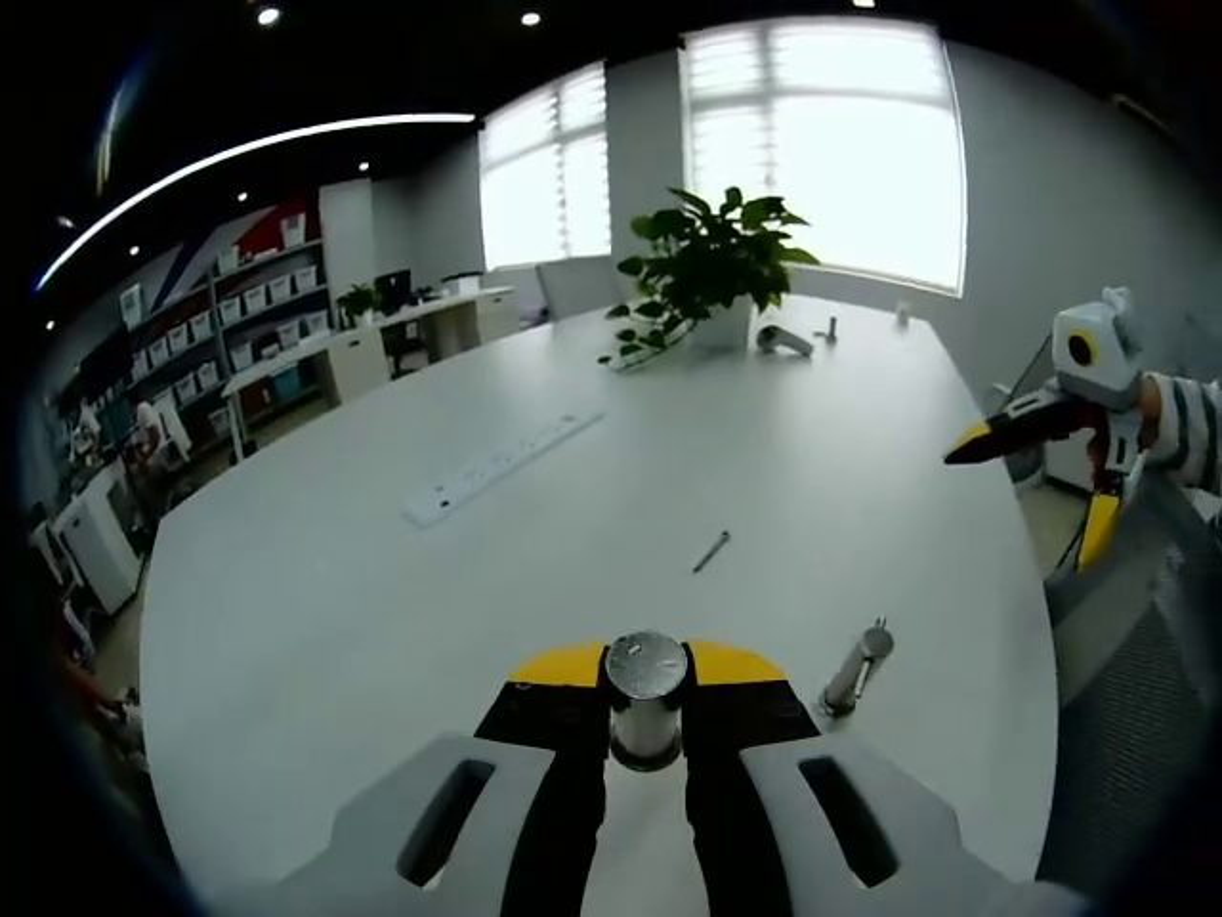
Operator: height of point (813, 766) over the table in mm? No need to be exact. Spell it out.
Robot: one hundred fifty-four millimetres
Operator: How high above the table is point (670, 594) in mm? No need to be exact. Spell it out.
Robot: zero millimetres
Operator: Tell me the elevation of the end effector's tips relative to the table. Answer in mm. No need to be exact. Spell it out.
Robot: one hundred seventeen millimetres
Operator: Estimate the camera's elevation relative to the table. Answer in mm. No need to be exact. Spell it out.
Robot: two hundred twenty-seven millimetres
